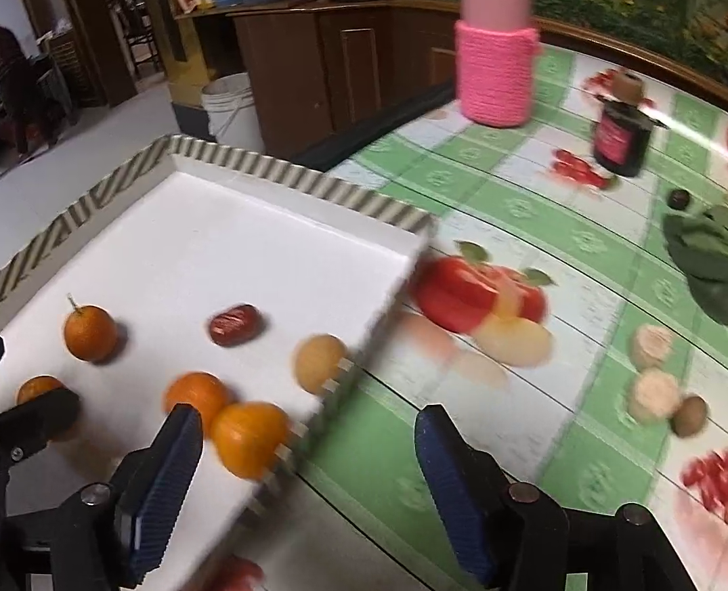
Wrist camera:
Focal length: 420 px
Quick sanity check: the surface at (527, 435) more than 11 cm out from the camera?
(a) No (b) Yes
(b) Yes
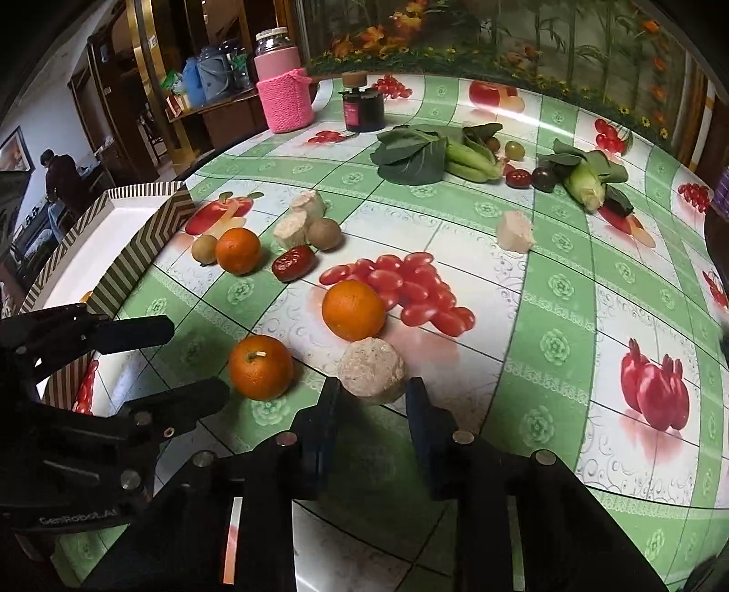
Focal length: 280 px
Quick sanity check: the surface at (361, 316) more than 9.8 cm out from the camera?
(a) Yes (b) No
(a) Yes
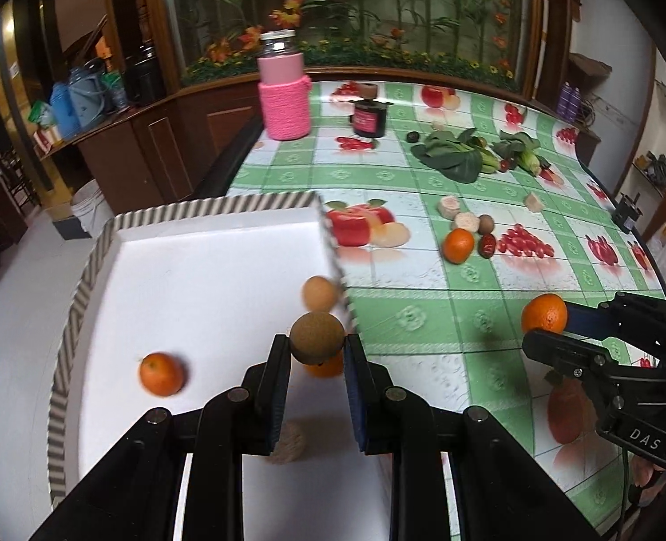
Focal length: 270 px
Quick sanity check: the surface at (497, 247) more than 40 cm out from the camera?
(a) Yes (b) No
(b) No
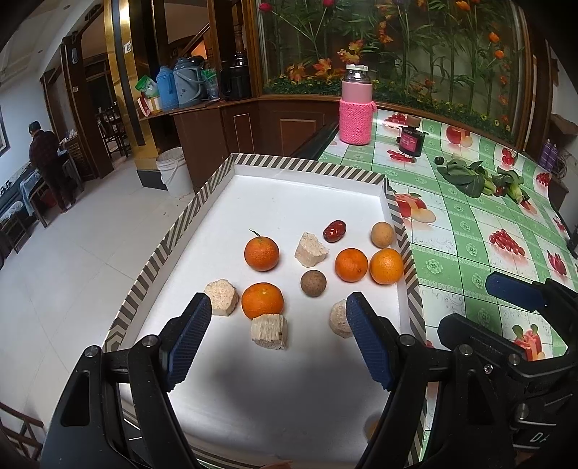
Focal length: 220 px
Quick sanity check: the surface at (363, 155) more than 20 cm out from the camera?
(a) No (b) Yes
(b) Yes
